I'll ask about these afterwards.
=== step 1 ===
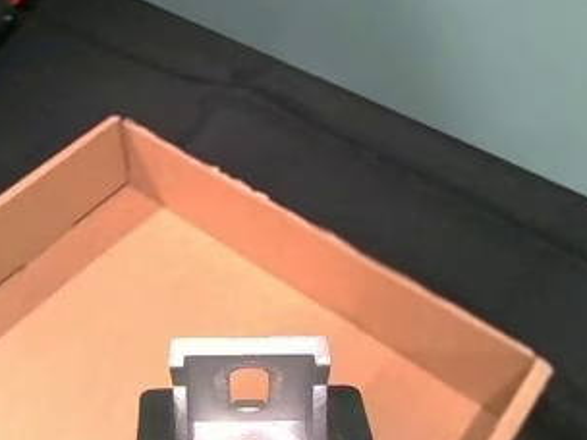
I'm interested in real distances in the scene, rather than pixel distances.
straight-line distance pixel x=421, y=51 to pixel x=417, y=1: 5.2 centimeters.
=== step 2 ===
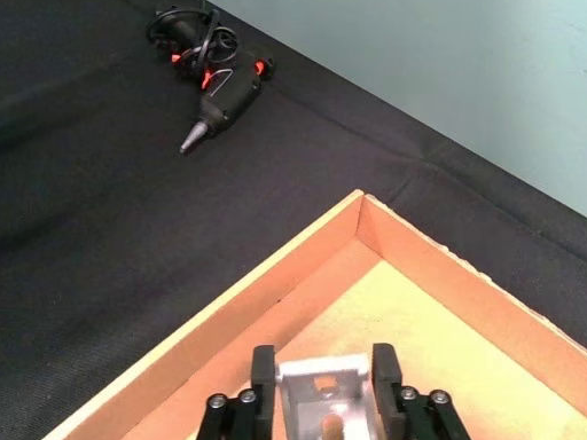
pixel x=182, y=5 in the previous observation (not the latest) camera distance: 88.5 centimeters.
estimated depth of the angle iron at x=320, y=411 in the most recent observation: 17.5 centimeters.
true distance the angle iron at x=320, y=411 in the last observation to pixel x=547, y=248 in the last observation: 20.1 centimeters.
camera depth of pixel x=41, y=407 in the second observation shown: 22.1 centimeters.
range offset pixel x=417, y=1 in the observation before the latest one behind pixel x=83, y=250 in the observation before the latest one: 35.8 centimeters.
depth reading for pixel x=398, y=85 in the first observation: 76.9 centimeters.
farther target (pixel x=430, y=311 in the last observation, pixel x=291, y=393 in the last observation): Pixel x=430, y=311 in the last observation.
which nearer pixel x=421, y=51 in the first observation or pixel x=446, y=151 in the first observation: Pixel x=446, y=151 in the first observation.
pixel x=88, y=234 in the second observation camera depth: 28.4 centimeters.
